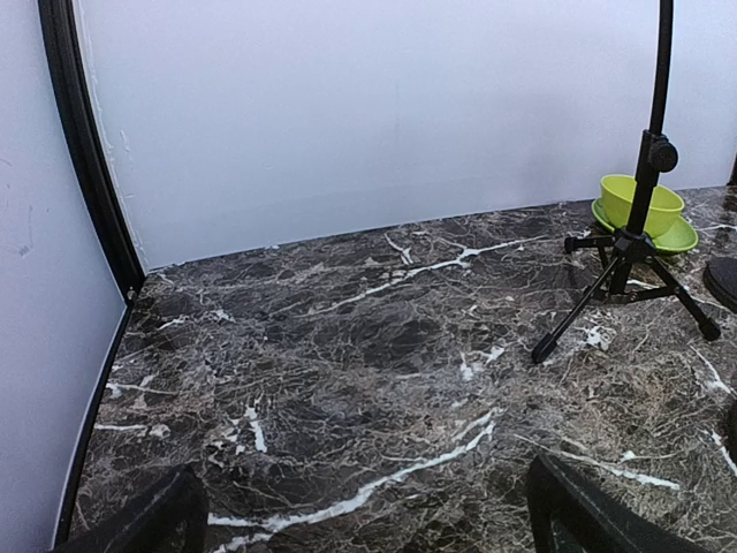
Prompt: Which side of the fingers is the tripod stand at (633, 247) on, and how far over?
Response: 0.210 metres to the right

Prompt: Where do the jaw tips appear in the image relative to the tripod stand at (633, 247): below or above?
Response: below

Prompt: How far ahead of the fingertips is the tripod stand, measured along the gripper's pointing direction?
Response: 0.182 metres

